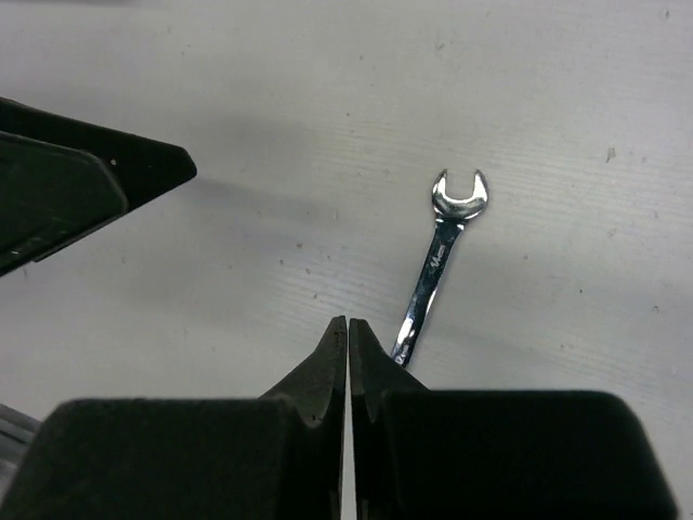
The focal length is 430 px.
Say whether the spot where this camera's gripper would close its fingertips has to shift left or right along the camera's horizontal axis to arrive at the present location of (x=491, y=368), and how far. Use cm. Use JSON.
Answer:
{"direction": "right", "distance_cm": 7.6}

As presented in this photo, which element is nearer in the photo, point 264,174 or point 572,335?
point 572,335

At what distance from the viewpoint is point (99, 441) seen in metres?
0.033

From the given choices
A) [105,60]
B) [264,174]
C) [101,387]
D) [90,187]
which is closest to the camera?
[90,187]

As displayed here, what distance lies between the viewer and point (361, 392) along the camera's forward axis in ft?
0.273

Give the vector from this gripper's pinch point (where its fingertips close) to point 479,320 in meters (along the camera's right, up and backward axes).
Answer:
(0.070, -0.007, -0.078)

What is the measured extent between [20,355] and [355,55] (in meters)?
0.338

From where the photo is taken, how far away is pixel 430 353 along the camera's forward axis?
0.236 metres

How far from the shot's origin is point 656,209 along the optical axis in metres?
0.199

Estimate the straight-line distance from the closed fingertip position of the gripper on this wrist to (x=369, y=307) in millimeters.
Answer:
96

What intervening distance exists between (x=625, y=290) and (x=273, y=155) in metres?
0.202

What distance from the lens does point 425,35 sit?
22.3 cm

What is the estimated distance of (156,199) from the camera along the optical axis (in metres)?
0.281

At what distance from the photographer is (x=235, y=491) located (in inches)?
1.19

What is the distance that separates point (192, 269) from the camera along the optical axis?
0.909 ft

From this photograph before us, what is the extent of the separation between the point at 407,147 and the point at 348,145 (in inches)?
1.34

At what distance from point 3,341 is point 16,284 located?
0.165 feet

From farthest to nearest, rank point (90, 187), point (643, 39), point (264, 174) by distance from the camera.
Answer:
point (264, 174), point (643, 39), point (90, 187)

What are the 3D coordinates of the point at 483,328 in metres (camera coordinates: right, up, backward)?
(0.070, -0.035, -0.226)

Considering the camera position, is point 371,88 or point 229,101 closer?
point 371,88

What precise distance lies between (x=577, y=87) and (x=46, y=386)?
1.341 feet

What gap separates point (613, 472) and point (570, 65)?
224mm

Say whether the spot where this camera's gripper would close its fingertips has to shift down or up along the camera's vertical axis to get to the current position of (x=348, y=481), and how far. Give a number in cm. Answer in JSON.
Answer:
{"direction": "down", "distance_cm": 3.1}

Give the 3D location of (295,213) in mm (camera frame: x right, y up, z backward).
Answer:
(-34, 29, -253)

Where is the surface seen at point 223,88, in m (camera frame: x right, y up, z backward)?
(-0.079, 0.107, -0.260)

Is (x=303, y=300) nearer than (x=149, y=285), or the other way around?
(x=303, y=300)

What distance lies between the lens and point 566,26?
0.669 feet
